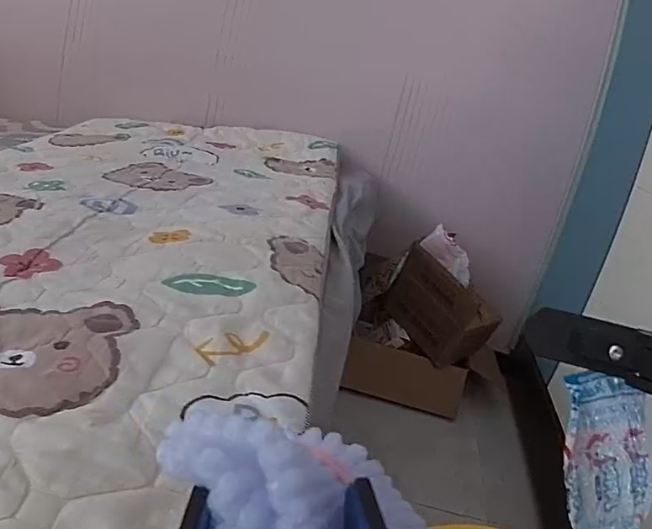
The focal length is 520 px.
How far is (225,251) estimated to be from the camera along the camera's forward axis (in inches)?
27.97

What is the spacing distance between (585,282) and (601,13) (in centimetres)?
89.5

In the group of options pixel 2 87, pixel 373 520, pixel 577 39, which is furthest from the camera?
pixel 2 87

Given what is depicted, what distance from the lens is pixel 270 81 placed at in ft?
5.329

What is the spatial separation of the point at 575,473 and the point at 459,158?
5.076 feet

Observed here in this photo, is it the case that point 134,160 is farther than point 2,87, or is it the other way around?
point 2,87

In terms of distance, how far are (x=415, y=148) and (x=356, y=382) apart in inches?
29.98

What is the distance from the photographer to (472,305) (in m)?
1.374

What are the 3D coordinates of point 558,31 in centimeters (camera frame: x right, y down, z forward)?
(73.9, -77.7, 142.2)

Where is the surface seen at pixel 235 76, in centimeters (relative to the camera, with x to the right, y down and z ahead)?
(-28.1, -63.8, 163.0)

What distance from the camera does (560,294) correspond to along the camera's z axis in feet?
4.930

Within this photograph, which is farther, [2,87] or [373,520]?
[2,87]

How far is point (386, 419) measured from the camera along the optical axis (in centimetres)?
139.3

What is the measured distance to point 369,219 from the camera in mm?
1372

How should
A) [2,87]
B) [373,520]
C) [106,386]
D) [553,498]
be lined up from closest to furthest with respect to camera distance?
[373,520] → [106,386] → [553,498] → [2,87]

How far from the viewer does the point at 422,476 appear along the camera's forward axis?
3.969ft

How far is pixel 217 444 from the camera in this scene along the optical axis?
0.104 meters

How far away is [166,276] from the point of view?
0.603m

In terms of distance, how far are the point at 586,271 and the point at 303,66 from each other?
1051 mm

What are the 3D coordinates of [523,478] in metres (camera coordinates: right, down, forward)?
(0.572, 0.574, 1.293)

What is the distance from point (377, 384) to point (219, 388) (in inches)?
43.19

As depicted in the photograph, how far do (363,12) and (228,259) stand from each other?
1176mm

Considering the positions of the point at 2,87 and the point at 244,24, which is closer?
the point at 244,24
